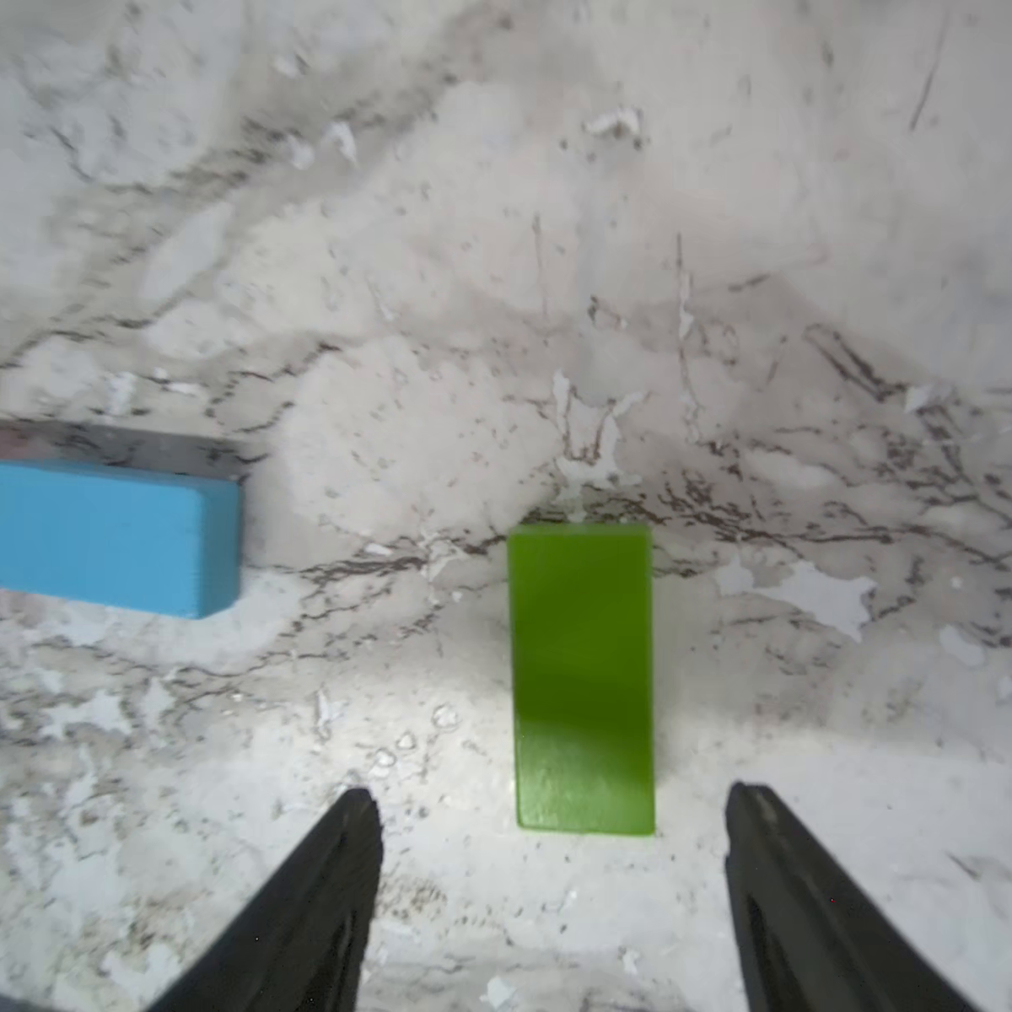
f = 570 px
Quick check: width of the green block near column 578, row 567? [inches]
1.1 inches
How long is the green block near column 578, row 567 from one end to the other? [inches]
2.4 inches
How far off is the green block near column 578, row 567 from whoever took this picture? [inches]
4.5 inches
